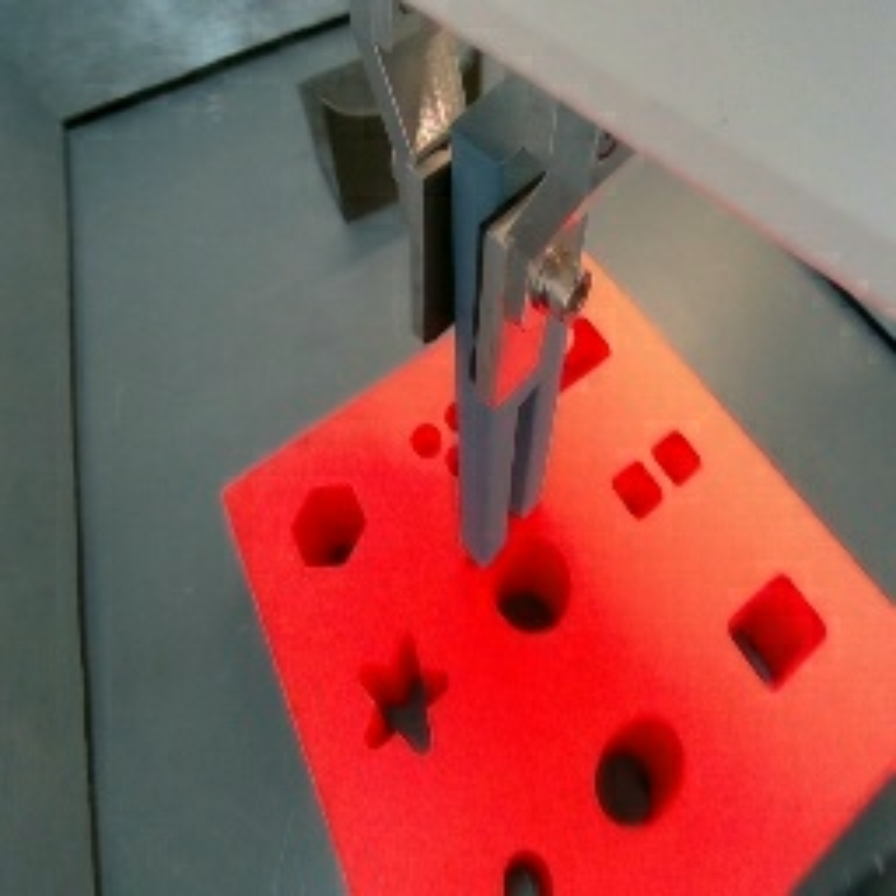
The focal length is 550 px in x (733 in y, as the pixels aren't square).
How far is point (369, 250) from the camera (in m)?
0.412
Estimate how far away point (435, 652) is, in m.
0.230
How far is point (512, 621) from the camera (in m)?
0.281
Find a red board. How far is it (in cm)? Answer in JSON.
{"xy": [670, 677], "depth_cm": 21.9}
